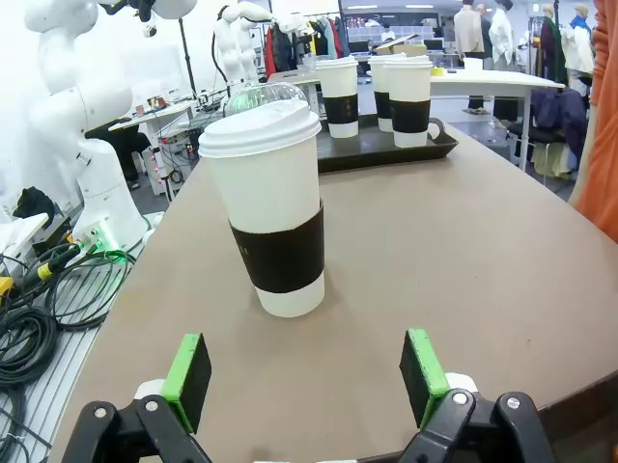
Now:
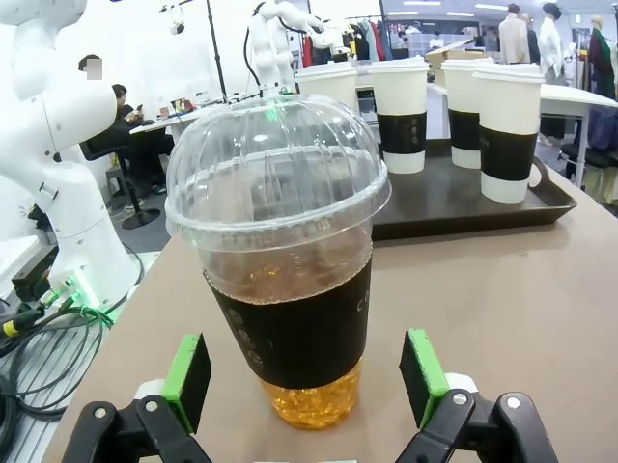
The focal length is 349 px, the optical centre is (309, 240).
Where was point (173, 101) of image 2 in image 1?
[149, 99]
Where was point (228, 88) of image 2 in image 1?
[197, 85]
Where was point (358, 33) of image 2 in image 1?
[317, 31]
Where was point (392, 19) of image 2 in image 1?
[351, 13]
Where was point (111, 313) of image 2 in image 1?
[131, 252]
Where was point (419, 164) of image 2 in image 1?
[354, 131]
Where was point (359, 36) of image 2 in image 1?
[318, 34]
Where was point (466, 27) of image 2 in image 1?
[426, 18]
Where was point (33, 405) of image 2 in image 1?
[70, 323]
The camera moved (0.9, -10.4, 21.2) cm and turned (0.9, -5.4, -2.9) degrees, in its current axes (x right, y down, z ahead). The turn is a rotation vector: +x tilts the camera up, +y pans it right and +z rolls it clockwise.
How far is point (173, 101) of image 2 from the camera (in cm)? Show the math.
Same point in image 1: (149, 99)
Lens distortion: too large to triangulate
Depth by eye: about 196.5 cm
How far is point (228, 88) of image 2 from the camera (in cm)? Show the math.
Same point in image 1: (197, 85)
Lens distortion: too large to triangulate
Depth by eye: about 229.4 cm
